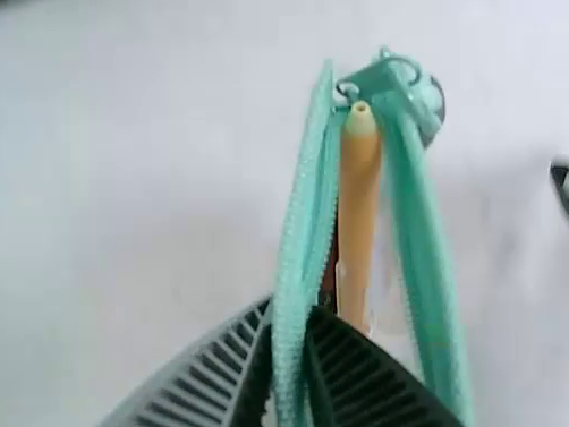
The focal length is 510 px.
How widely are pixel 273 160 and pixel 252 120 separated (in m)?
0.032

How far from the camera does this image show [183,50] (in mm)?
366

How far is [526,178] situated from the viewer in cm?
33.9

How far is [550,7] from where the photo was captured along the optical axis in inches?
14.30

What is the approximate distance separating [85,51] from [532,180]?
32.2cm

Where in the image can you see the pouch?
(410, 237)

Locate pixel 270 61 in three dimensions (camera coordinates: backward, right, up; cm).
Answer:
(-36.0, -1.0, 10.6)

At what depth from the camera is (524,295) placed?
12.69 inches

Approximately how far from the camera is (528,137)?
346mm

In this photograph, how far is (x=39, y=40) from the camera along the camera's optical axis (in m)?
0.377

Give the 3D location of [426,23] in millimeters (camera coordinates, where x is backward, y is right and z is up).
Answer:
(-363, 101, 135)

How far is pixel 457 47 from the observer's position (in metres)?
0.361

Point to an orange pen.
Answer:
[357,204]

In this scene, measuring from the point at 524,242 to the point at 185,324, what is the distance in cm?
22.5

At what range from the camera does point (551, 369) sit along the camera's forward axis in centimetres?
31.2

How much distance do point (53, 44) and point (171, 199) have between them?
0.144 meters
